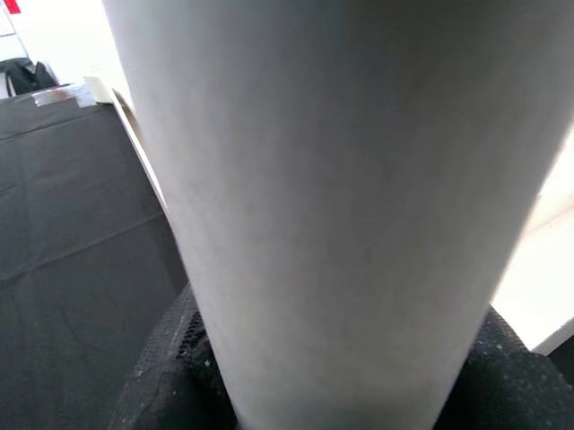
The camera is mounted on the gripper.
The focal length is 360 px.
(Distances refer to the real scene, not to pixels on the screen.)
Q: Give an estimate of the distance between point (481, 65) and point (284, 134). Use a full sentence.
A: The distance separating point (481, 65) and point (284, 134) is roughly 0.8 inches.
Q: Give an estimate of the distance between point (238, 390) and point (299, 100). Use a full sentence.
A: The distance separating point (238, 390) and point (299, 100) is roughly 1.9 inches.
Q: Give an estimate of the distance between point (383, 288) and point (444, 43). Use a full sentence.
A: The distance separating point (383, 288) and point (444, 43) is roughly 1.2 inches.
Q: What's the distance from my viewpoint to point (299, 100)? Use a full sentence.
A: From the viewpoint of this photo, point (299, 100) is 1.5 inches away.
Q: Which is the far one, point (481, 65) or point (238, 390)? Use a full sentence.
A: Of the pair point (481, 65) and point (238, 390), the one farther out is point (238, 390).
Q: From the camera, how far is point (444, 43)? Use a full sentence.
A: Measured from the camera, point (444, 43) is 1.3 inches away.
